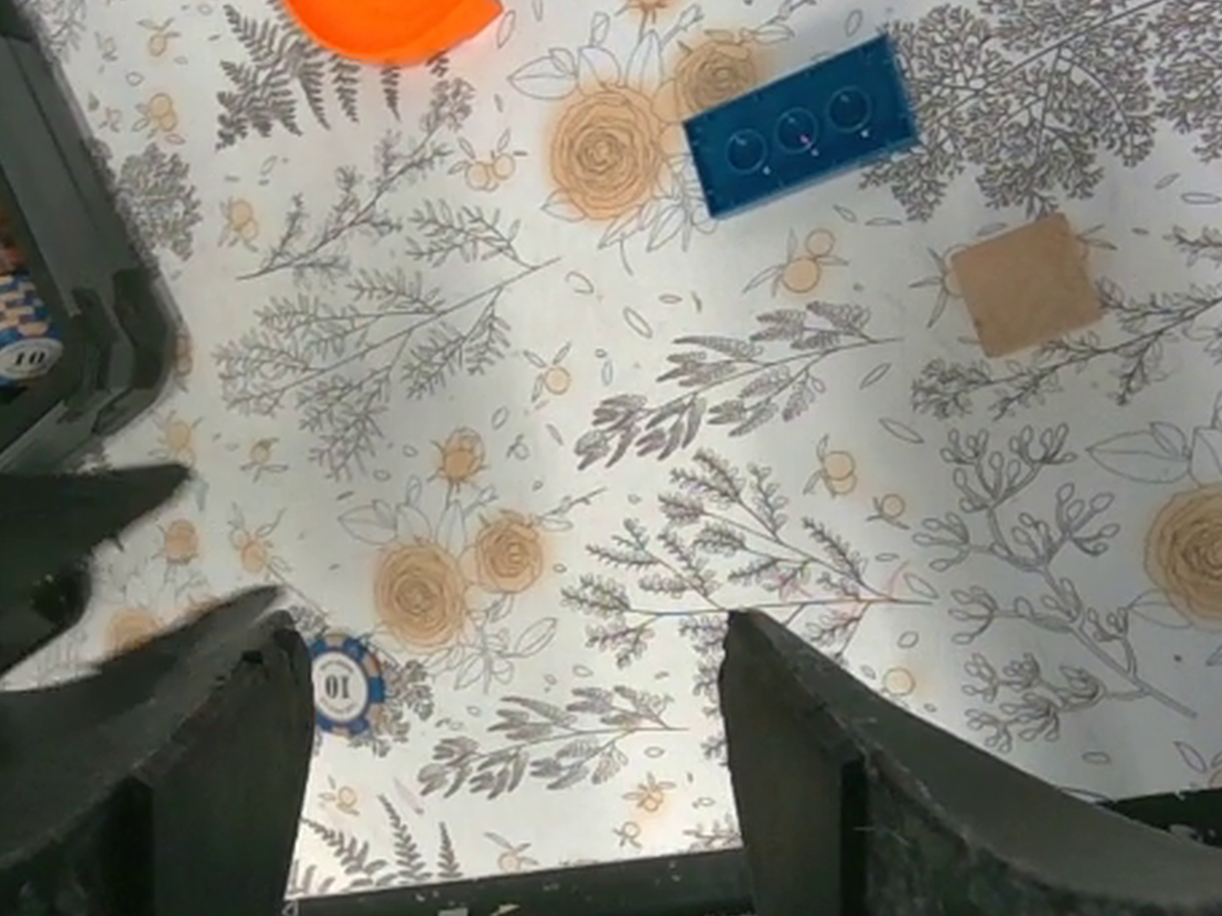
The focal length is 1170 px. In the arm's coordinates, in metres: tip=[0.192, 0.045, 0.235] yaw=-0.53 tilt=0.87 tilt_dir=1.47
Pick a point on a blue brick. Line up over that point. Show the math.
Blue brick: at (823, 116)
Spot straight below the gripper: (865, 471)
Gap right in the picture ≈ -0.012 m
Gap up in the picture ≈ 0.105 m
Picture right, in the arm's axes = (cos(yaw), sin(yaw)) = (cos(-0.53), sin(-0.53)) = (0.863, -0.506)
Picture up, in the arm's axes = (-sin(yaw), cos(yaw)) = (0.506, 0.863)
Move = gap right × picture right + gap up × picture up = -0.012 × (0.863, -0.506) + 0.105 × (0.506, 0.863) = (0.043, 0.097) m
Goal = tip + move = (0.192, 0.045) + (0.043, 0.097) = (0.235, 0.142) m
Length of the move = √(0.043² + 0.097²) = 0.106 m
Lined up to begin with (within 0.02 m)? 0.106 ≥ 0.02, so no
